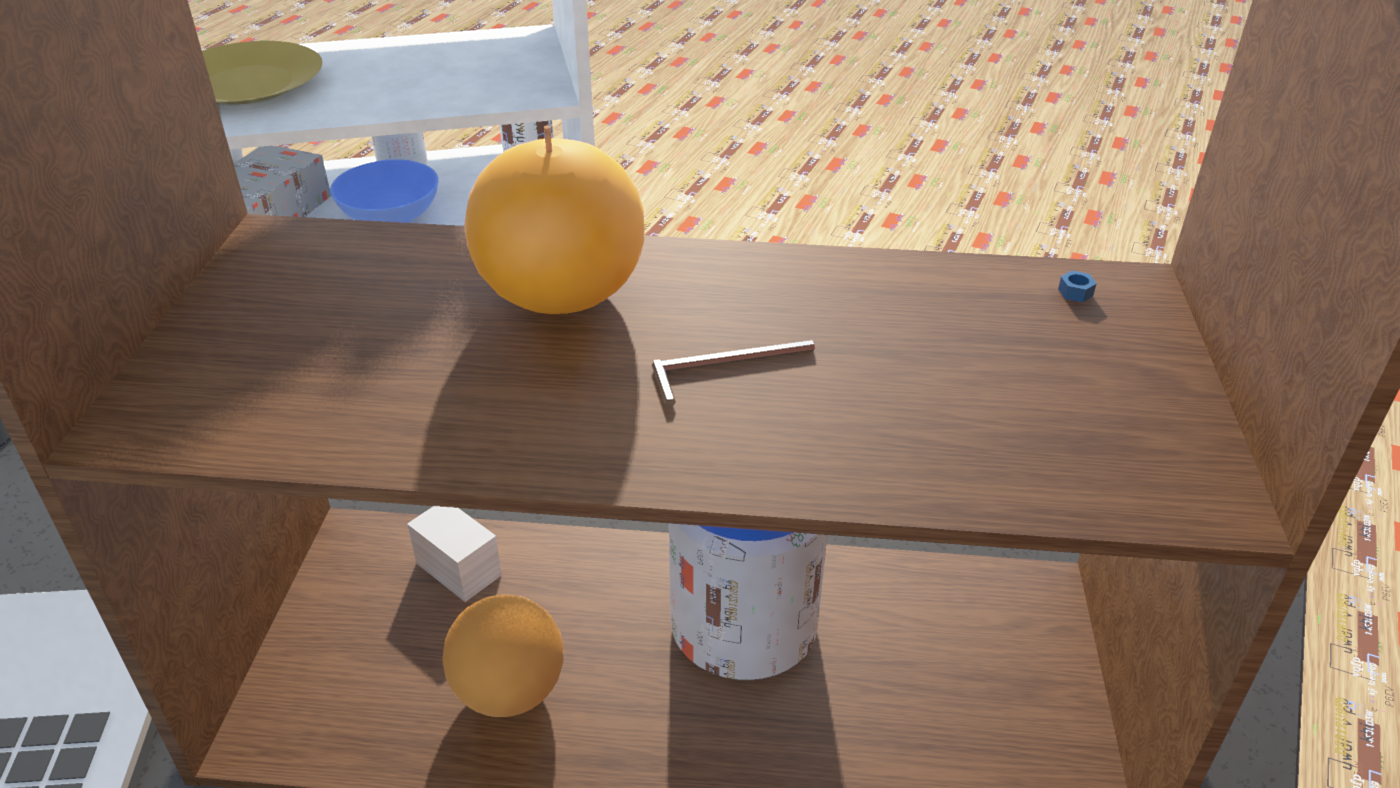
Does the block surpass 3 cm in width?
yep
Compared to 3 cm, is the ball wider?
yep
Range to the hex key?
44.0 cm
